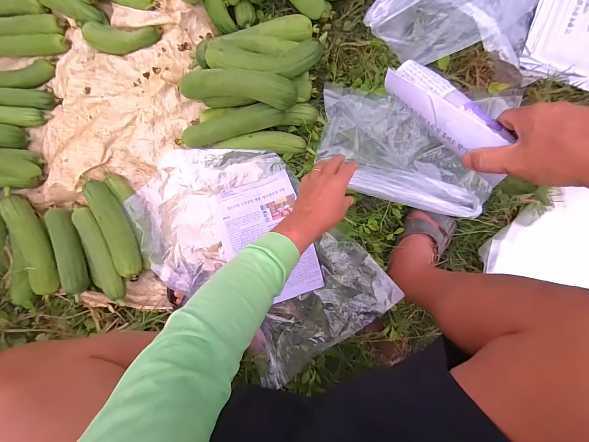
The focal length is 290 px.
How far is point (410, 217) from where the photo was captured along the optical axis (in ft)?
2.14

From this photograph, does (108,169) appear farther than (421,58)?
Yes

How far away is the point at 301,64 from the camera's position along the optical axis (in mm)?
591

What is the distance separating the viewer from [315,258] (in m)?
0.62

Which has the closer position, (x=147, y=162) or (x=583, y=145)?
(x=583, y=145)

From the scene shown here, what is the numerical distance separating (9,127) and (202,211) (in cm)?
55.7

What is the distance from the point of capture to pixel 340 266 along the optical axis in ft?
1.96

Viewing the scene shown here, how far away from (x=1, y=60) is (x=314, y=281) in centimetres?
104.9

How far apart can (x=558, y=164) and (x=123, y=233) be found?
2.469 ft

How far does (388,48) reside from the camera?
2.165 ft

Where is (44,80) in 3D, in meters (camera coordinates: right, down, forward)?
(-0.643, -0.360, 0.754)

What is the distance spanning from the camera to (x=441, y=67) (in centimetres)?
62.1

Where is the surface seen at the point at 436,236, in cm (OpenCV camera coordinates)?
(30.5, 3.2, 63.0)

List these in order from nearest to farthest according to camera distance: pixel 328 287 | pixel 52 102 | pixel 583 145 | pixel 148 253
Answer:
1. pixel 583 145
2. pixel 328 287
3. pixel 148 253
4. pixel 52 102

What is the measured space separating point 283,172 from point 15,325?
2.317 feet

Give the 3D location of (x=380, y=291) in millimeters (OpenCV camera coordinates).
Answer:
(160, 131, 546)

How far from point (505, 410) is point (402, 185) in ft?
1.42

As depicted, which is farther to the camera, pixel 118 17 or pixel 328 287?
pixel 118 17

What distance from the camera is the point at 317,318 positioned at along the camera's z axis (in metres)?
0.61

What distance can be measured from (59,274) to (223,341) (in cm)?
58.0

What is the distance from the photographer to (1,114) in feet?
2.43

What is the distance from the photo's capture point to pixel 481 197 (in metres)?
0.61

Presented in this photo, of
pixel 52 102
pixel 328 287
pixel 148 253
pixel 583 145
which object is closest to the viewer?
pixel 583 145
